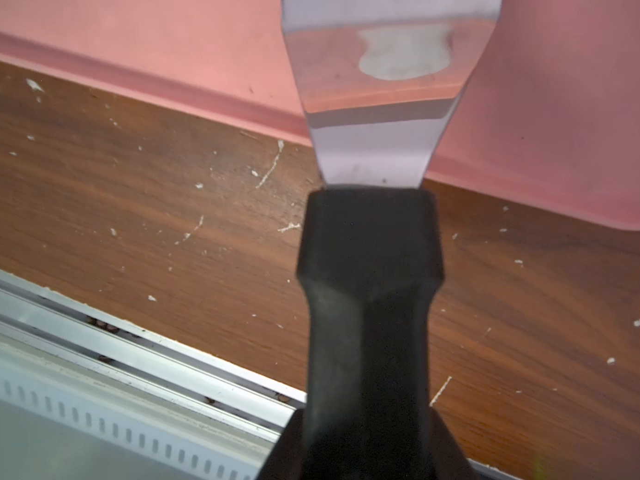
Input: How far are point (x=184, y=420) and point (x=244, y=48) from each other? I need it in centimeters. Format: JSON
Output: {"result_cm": 23}
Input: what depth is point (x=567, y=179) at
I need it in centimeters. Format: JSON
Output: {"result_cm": 12}
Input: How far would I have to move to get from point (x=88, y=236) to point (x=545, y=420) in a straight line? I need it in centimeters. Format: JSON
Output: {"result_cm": 28}
